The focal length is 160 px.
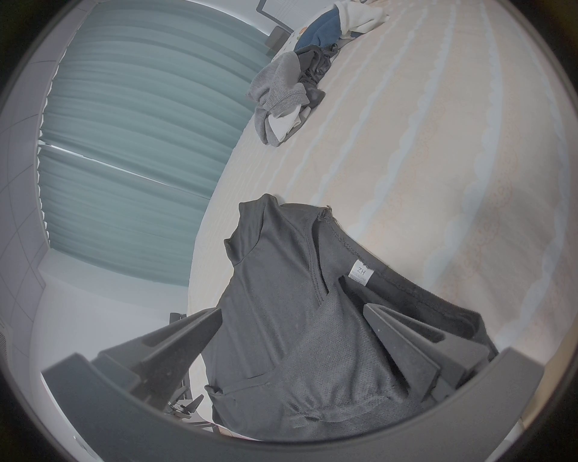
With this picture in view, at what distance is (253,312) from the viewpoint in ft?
0.770

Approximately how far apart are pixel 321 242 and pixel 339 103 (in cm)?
23.9

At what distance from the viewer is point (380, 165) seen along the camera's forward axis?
137mm

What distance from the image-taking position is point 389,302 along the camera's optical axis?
0.100m

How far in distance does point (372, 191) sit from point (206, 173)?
1635 mm

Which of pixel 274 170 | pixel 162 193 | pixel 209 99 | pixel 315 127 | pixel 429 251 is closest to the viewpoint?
pixel 429 251

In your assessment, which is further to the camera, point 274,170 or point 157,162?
point 157,162

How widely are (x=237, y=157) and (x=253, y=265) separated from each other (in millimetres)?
746

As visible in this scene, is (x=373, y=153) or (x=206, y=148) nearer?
(x=373, y=153)

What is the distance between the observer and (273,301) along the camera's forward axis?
0.206 m

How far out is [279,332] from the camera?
0.589 ft

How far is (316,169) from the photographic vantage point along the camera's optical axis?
215 mm

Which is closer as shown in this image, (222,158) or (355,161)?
(355,161)

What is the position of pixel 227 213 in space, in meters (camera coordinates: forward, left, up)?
(0.569, 0.230, 0.067)

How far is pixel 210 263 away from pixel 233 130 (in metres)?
1.255

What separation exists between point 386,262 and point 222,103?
5.340 feet

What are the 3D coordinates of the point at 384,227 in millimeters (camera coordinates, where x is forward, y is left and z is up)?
(123, -84, 3)

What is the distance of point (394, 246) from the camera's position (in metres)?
0.113

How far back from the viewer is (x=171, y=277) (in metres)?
2.136

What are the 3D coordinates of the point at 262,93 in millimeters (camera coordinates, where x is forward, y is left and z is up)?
(287, 61, 318)

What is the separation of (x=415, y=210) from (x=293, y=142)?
0.883ft

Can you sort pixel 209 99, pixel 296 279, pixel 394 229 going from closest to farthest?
pixel 394 229, pixel 296 279, pixel 209 99

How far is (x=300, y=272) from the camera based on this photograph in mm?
182
